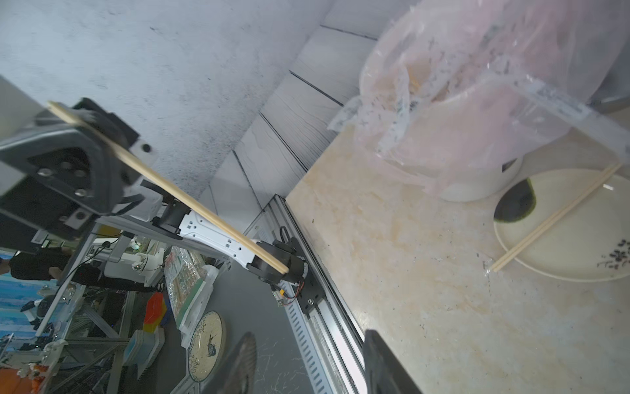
> How much approach distance remains between the fingertips and the chopstick located at x=521, y=244? Roughly is fine.
The fingertips would draw level with the chopstick located at x=521, y=244 after a forward move of 20 centimeters.
> How far across, left or right, is the chopstick located at x=521, y=244 from the jaws? Roughly is fine.
To line the gripper up with the chopstick located at x=521, y=244, it needs to move 30 centimeters right.
